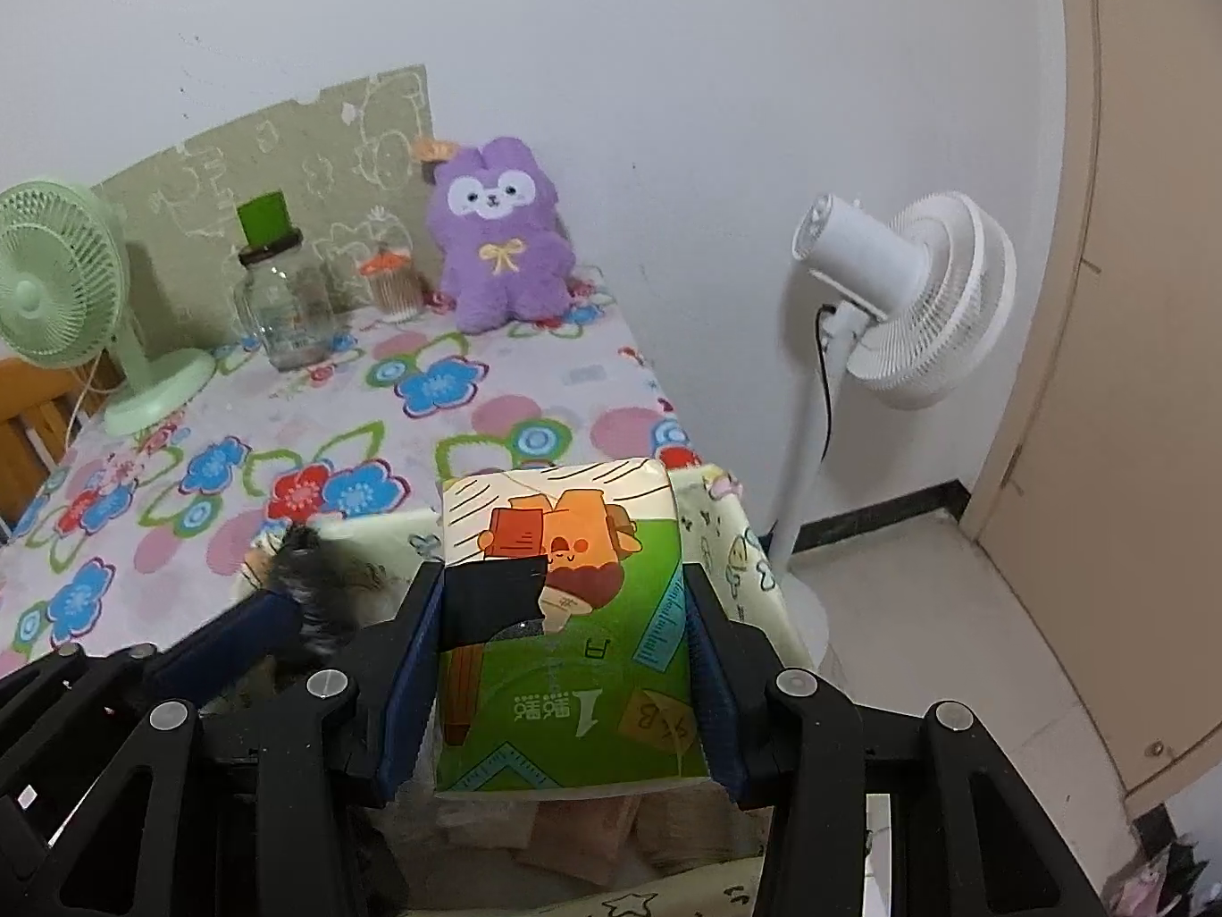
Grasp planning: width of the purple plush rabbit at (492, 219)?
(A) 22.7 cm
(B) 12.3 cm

B

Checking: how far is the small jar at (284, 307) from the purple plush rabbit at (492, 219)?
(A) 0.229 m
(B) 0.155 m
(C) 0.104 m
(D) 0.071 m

A

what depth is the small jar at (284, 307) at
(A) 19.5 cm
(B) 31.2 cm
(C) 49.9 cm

C

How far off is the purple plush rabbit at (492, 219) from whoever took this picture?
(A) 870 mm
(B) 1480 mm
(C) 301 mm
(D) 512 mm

D

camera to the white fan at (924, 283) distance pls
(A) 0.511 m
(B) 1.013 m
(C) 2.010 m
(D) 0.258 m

A

